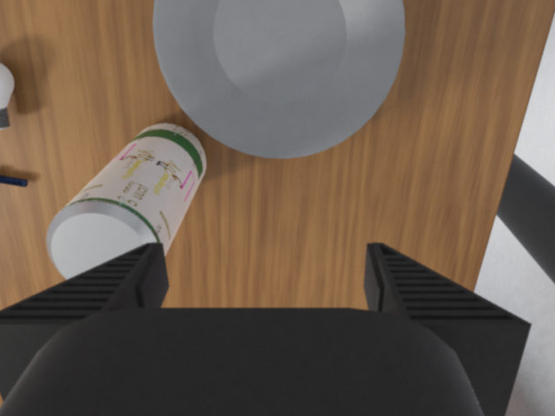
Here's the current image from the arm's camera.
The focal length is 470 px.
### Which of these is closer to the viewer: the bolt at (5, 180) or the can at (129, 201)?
can

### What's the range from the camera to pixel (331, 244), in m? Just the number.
0.367

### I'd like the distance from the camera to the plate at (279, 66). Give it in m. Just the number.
0.305

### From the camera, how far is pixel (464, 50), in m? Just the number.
0.299

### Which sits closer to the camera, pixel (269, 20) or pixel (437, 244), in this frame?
pixel (269, 20)

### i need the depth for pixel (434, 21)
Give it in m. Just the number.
0.292

